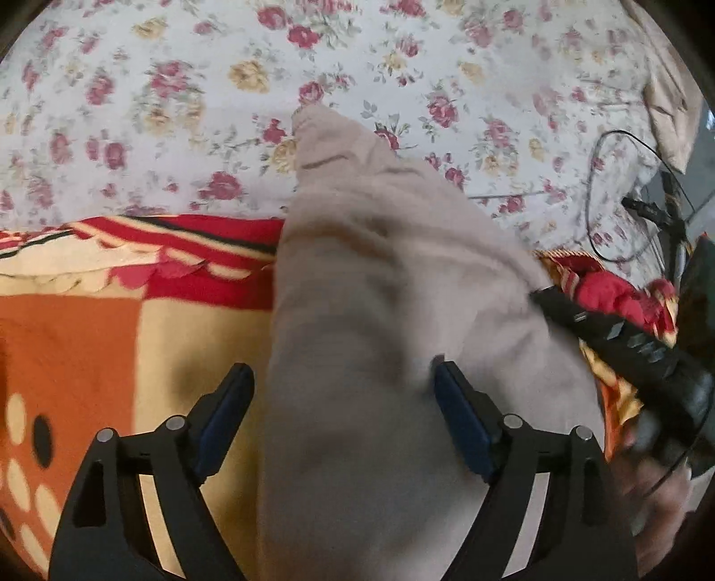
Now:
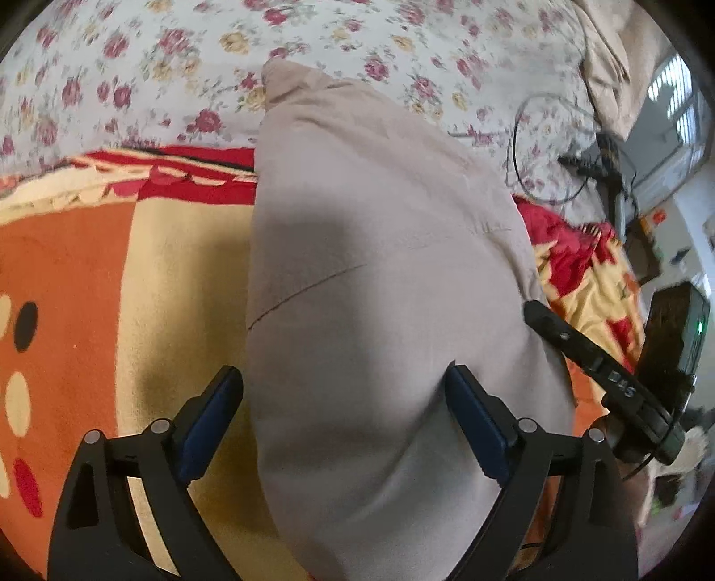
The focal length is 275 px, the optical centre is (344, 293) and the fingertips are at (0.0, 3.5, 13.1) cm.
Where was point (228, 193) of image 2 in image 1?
[256, 291]
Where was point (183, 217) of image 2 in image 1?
[199, 331]
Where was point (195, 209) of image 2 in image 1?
[214, 316]
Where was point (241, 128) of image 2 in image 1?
[269, 196]
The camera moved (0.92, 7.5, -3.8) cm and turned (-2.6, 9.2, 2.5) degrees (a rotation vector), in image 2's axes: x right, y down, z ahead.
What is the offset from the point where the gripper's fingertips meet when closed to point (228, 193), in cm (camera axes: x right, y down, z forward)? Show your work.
In image 1: (256, 291)
Lens distortion: too large to triangulate
Depth ≈ 19.7 cm
Right of the camera ≈ -9.3 cm
Down from the camera ≈ -8.0 cm
From the fingertips = (right, down, depth) - fingertips = (-9.3, -8.0, 19.7) - (0.0, 3.5, 13.1) = (-9.3, -11.5, 6.6) cm
Between the fingers? no
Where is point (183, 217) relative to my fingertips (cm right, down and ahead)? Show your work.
In image 1: (199, 331)
Lens distortion: too large to triangulate
Depth ≈ 16.7 cm
Right of the camera ≈ -11.5 cm
Down from the camera ≈ -5.4 cm
From the fingertips = (right, down, depth) - fingertips = (-11.5, -5.4, 16.7) - (0.0, 3.5, 13.1) = (-11.5, -8.9, 3.6) cm
Between the fingers? no
